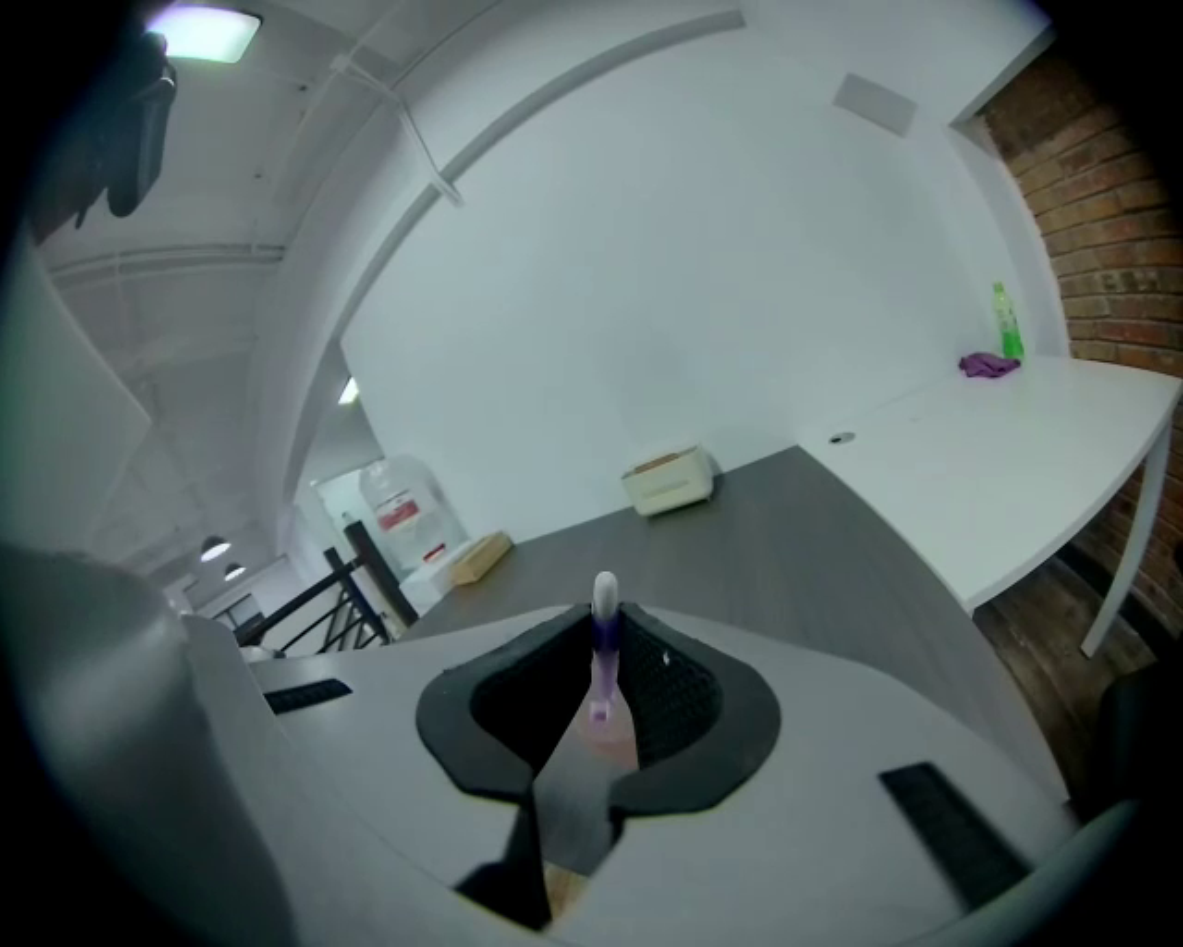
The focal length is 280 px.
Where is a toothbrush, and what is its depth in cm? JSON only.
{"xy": [601, 651], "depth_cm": 9.8}
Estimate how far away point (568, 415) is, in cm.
73.3
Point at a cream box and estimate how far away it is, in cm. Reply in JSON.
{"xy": [668, 481], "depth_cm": 57.1}
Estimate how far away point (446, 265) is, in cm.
70.0
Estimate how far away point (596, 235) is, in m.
0.56
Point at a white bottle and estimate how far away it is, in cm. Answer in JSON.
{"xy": [398, 511], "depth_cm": 80.5}
